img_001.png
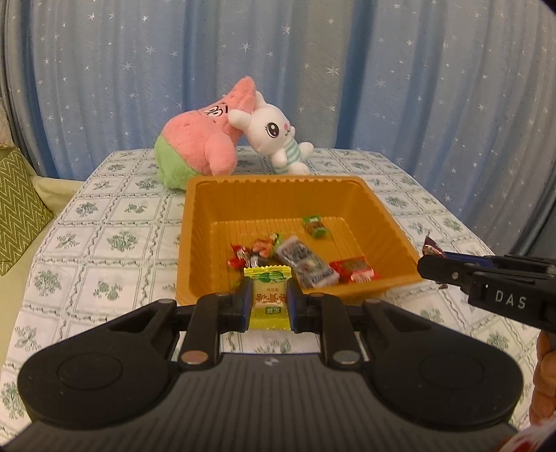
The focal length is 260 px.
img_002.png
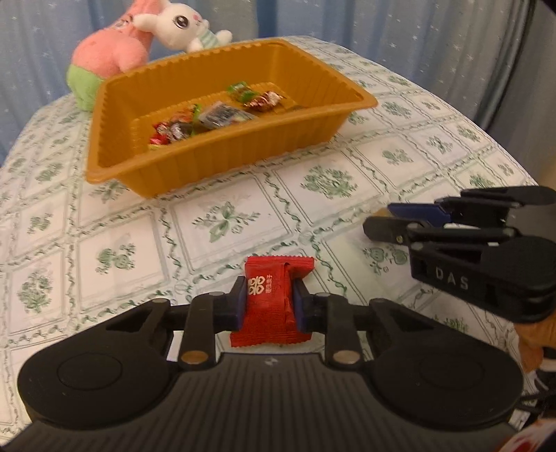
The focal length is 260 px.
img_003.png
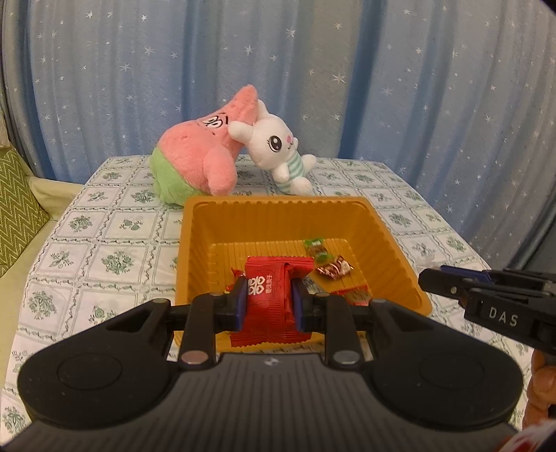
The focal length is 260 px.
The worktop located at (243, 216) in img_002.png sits 8 in from the camera.
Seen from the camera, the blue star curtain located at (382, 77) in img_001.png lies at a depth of 25 in.
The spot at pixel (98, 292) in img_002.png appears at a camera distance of 7 in.
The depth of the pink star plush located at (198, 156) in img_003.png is 15 in.
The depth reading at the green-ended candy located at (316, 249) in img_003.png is 14 in.
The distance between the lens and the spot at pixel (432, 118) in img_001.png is 28 in.
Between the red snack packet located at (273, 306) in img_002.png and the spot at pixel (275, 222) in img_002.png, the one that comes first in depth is the red snack packet located at (273, 306) in img_002.png.
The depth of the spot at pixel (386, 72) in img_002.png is 17 in.
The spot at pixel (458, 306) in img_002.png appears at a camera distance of 6 in.
